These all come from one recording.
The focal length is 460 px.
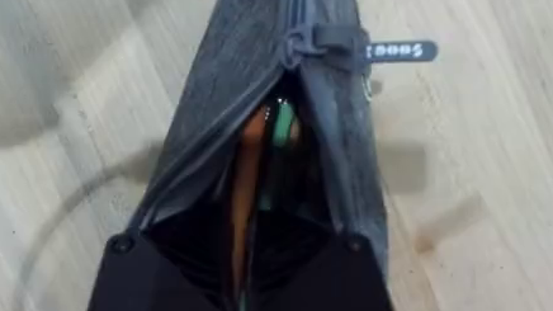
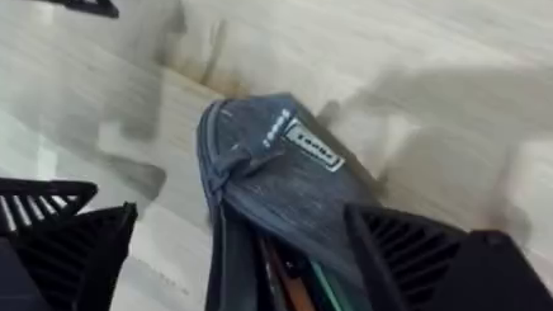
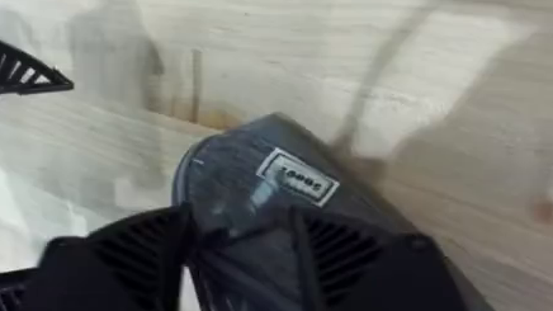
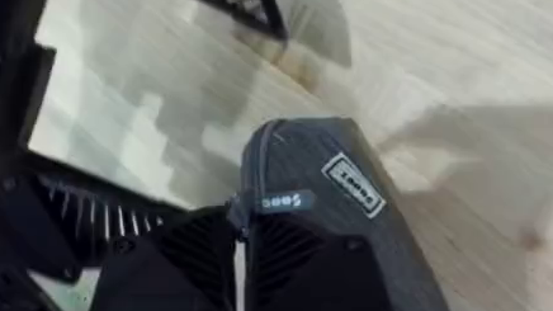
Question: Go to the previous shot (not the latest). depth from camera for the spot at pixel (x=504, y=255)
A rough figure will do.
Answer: 236 millimetres

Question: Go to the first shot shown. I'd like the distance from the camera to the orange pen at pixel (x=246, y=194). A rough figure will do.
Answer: 187 millimetres

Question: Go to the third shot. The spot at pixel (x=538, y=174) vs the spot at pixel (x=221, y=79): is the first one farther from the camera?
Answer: no

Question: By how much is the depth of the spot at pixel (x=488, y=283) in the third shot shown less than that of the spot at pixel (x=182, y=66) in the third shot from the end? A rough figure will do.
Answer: 75 millimetres

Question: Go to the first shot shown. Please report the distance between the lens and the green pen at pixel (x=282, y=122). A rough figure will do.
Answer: 187 millimetres

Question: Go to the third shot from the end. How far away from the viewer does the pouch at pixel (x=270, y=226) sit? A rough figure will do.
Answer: 212 millimetres

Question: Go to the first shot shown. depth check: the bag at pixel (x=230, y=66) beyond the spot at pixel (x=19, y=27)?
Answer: no

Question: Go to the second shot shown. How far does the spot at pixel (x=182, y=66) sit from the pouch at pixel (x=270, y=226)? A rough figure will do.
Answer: 153 millimetres

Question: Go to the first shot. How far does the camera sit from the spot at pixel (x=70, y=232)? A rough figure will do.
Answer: 248 millimetres

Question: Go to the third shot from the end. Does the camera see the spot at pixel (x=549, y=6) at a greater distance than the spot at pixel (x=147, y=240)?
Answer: no

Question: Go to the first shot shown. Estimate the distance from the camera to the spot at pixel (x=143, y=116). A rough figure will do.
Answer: 252 millimetres

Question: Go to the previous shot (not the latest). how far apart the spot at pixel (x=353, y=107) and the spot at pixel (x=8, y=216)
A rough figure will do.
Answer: 325 millimetres

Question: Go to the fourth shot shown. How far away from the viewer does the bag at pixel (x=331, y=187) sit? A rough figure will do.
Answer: 225 millimetres

